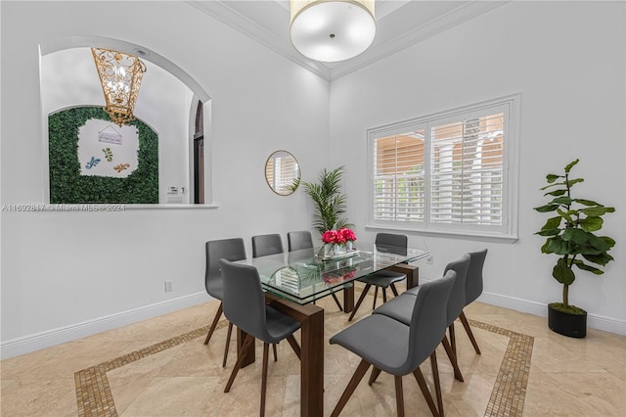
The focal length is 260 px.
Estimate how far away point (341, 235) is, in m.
2.426
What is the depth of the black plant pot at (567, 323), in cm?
242.8
